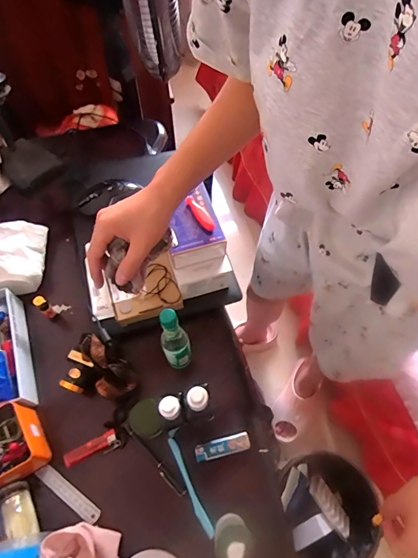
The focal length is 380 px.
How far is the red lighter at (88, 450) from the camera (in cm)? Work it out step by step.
Edge pixels: (63, 459), (116, 436)
Real size parallel to the image plane ~ 8.5 cm
Size in pixels = sqrt((116 - 63)**2 + (459 - 436)**2) = 58 px
Distance = focal length * real size / size in pixels = 380 * 8.5 / 58 = 55.7 cm
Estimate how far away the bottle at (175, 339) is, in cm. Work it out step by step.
Edge pixels: (164, 308), (183, 368)
Real size parallel to the image plane ~ 8.9 cm
Size in pixels = sqrt((183 - 164)**2 + (368 - 308)**2) = 63 px
Distance = focal length * real size / size in pixels = 380 * 8.9 / 63 = 53.7 cm
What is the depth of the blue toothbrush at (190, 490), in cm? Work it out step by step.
Edge pixels: (168, 433), (212, 539)
Real size parallel to the image plane ~ 16.7 cm
Size in pixels = sqrt((212 - 168)**2 + (539 - 433)**2) = 115 px
Distance = focal length * real size / size in pixels = 380 * 16.7 / 115 = 55.2 cm
